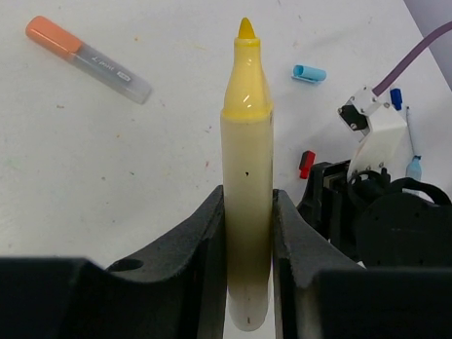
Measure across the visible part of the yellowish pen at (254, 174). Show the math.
Actual size ≈ 1.5 cm
Edge pixels: (223, 174), (272, 174)
Size in the image = 272 − 223 = 49 px
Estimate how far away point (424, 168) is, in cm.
59.8
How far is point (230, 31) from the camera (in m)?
0.467
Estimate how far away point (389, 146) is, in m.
0.339
